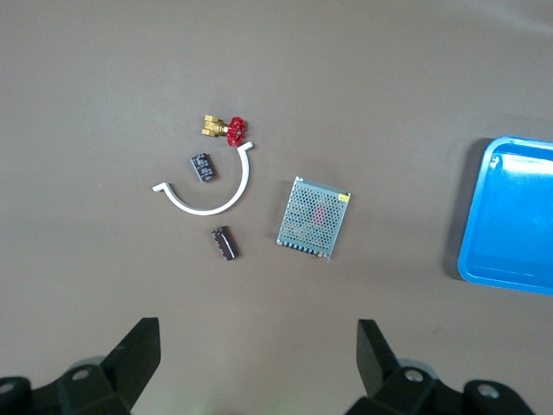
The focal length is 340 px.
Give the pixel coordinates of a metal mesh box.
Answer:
(312, 219)

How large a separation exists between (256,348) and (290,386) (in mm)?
106

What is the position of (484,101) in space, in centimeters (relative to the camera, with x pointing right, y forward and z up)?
(36.3, 58.7, 19.4)

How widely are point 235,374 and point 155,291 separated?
0.234 metres

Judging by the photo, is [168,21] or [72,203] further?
[72,203]

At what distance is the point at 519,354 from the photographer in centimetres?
64.9

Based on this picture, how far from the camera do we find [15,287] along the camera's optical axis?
0.671 m

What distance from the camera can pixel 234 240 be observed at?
640 mm

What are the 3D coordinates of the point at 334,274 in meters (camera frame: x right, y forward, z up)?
(0.106, 0.642, -0.121)

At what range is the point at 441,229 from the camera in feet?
2.039

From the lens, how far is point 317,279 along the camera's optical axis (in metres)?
0.644

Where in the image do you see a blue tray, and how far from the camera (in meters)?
[519,208], 0.607 meters

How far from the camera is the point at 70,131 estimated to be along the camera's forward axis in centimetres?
62.3

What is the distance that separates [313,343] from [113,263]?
42.5 cm

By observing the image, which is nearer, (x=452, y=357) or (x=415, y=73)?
(x=415, y=73)

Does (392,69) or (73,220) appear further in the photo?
(73,220)

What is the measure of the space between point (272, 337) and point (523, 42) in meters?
0.698

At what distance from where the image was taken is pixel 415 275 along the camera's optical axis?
63.6 centimetres

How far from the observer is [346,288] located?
64.4 cm
